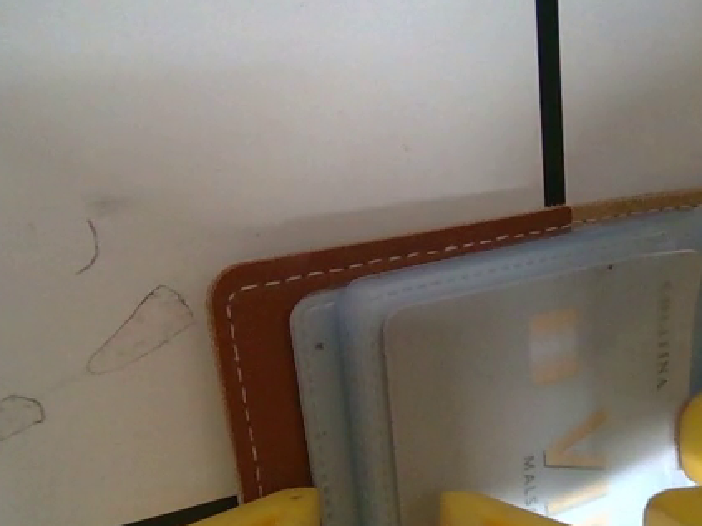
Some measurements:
> I want to know how far the surface at (448, 263) is from the camera.
9.3 cm.
> the whitish credit card located at (540, 379) further than 5 cm from cam
Yes or no?
Yes.
> Depth to the surface at (380, 317), please.
8.7 cm.
> How far off is the surface at (448, 263) from the whitish credit card located at (540, 379)?
2.2 cm.
> Depth of the surface at (415, 218) from the viewer?
9.8 cm.
> Depth reading at the surface at (689, 55)?
10.8 cm.
> At what distance from the camera does the surface at (644, 357) appear?
10.1 cm.
